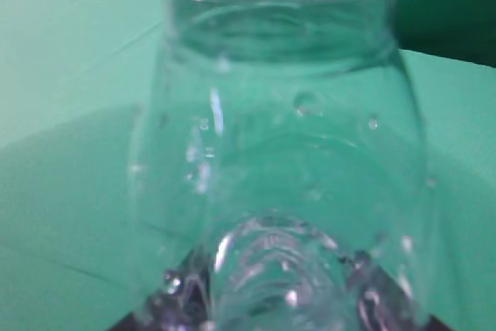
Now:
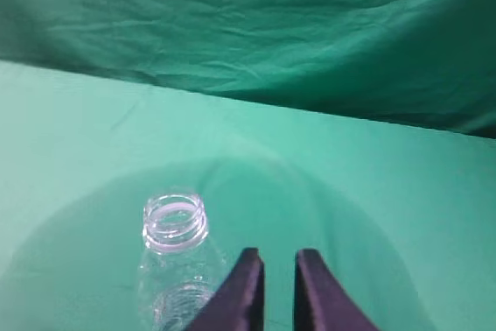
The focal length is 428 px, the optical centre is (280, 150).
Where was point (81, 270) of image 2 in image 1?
[28, 240]
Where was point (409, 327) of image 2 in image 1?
out of view
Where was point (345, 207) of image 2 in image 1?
[467, 188]
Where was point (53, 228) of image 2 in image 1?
[6, 169]
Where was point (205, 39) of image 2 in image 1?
out of view
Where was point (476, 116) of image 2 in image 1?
out of view
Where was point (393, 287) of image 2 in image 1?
out of view
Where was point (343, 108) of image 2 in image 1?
[450, 49]
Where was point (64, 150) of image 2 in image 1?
[54, 66]
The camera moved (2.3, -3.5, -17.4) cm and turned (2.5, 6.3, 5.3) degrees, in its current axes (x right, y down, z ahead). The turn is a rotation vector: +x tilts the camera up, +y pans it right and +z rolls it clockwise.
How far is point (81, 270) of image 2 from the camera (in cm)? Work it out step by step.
Match in image 1: (28, 240)
Lens distortion: small
Without the rotation = (28, 240) rotated by (-2.5, -6.3, -5.3) degrees = (-32, 295)
Parallax in x = -32 − 81 = -113 px
Pixels from centre = -32 − 280 = -312 px
Depth = (focal length × move right − pixels from centre × move ahead) / parallax = (428 × 2.3 − (-312) × (-17.4)) / (-113) = (984.4 − 5428.8) / (-113) = -4444.4 / (-113) = 39.3 cm
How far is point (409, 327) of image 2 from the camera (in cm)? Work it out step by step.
Match in image 1: out of view, so can't triangulate
Estimated depth ≈ 36.1 cm
